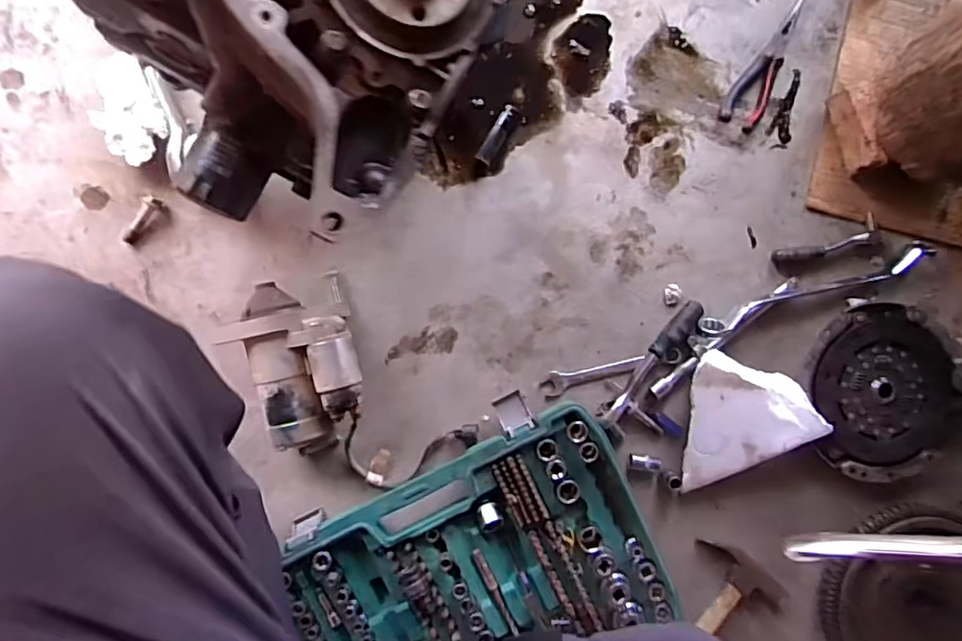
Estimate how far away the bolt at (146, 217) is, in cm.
68.8
